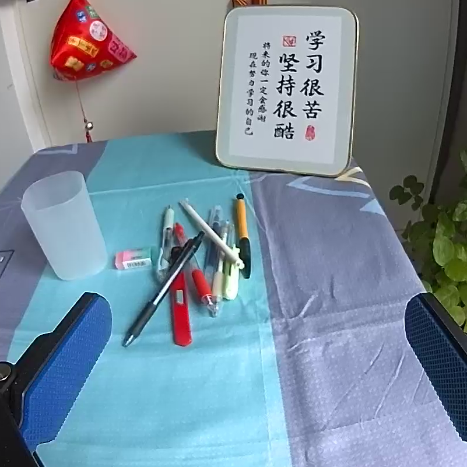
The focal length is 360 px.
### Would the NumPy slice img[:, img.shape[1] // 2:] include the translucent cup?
no

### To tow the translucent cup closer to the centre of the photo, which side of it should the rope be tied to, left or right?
right

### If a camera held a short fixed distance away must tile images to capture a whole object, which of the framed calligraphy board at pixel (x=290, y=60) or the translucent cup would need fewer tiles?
the translucent cup

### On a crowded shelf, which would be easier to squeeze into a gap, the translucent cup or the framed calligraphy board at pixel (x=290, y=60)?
the translucent cup

